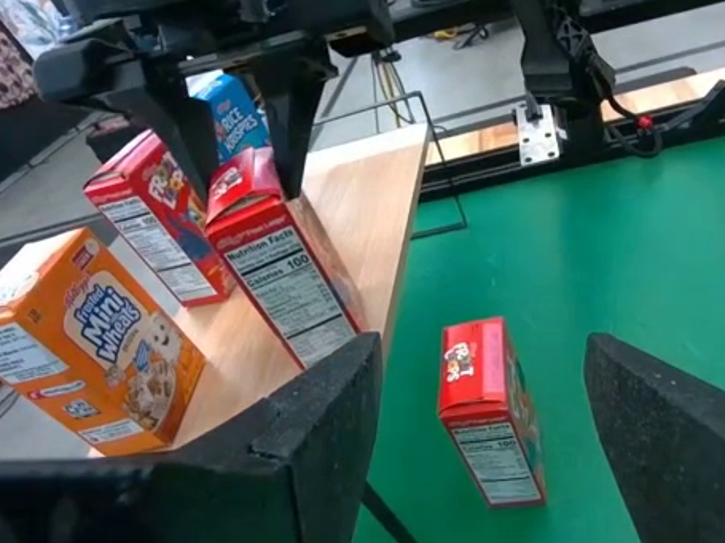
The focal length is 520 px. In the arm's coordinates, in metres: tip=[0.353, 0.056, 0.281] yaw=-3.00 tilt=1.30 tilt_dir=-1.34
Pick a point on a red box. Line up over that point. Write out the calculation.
Red box: pixel (141, 193)
Spot straight below the gripper: below the picture
Error right in the picture ≈ -0.231 m
Error up in the picture ≈ 0.235 m
Picture right, in the arm's axes = (cos(yaw), sin(yaw)) = (cos(-3.00), sin(-3.00)) = (-0.990, -0.141)
Picture up, in the arm's axes = (-sin(yaw), cos(yaw)) = (0.141, -0.990)
Move = error right × picture right + error up × picture up = -0.231 × (-0.990, -0.141) + 0.235 × (0.141, -0.990) = (0.262, -0.200) m
Goal = tip + move = (0.353, 0.056) + (0.262, -0.200) = (0.615, -0.144) m
Distance to move = √(0.262² + (-0.200)²) = 0.330 m
Already lined up (within 0.02 m)? 0.330 ≥ 0.02, so no
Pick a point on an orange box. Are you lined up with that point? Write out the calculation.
Orange box: pixel (62, 325)
Spot straight below the gripper: below the picture
Error right in the picture ≈ -0.223 m
Error up in the picture ≈ 0.115 m
Picture right, in the arm's axes = (cos(yaw), sin(yaw)) = (cos(-3.00), sin(-3.00)) = (-0.990, -0.141)
Picture up, in the arm's axes = (-sin(yaw), cos(yaw)) = (0.141, -0.990)
Move = error right × picture right + error up × picture up = -0.223 × (-0.990, -0.141) + 0.115 × (0.141, -0.990) = (0.237, -0.082) m
Goal = tip + move = (0.353, 0.056) + (0.237, -0.082) = (0.590, -0.026) m
Distance to move = √(0.237² + (-0.082)²) = 0.251 m
Lined up (within 0.02 m)? 0.251 ≥ 0.02, so no
